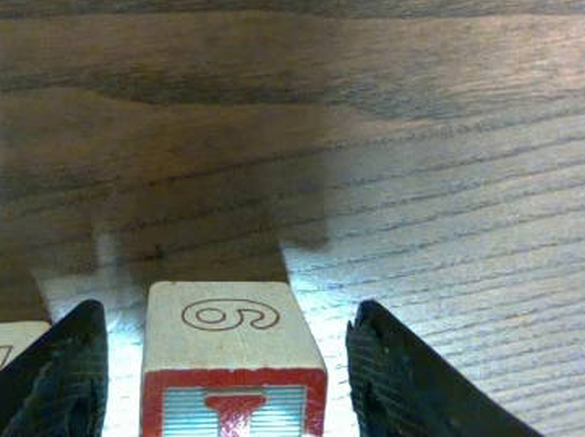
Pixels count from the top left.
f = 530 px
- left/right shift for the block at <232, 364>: 0.2 cm right.
